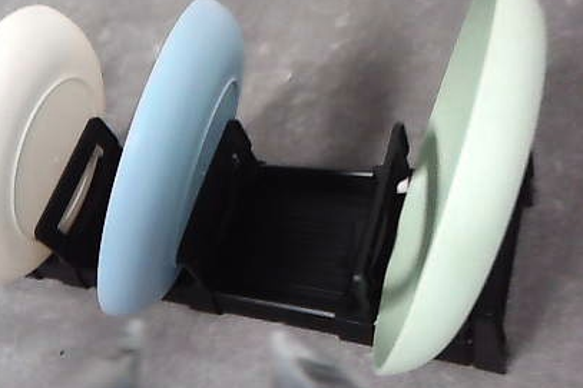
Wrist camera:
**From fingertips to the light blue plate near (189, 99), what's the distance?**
The fingertips are 0.197 m from the light blue plate near (189, 99).

